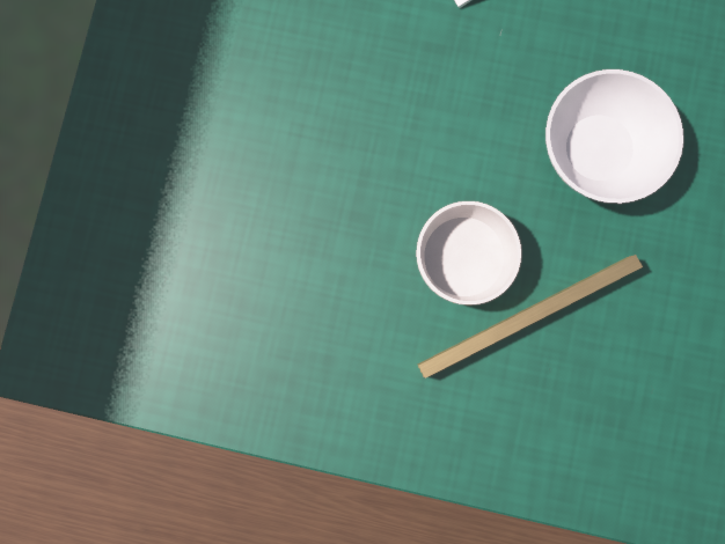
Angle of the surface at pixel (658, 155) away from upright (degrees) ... 30
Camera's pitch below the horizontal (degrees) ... 85
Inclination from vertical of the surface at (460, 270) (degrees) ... 90
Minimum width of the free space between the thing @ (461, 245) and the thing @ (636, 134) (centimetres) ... 5.0
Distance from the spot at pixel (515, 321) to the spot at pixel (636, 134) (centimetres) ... 17.8
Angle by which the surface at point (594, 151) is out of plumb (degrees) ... 90
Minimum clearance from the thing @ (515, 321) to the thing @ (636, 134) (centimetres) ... 4.1
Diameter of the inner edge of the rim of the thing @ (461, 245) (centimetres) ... 7.2
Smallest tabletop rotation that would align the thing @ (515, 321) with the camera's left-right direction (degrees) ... 27
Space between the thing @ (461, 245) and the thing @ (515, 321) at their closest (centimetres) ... 2.0
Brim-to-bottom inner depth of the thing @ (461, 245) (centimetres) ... 2.8
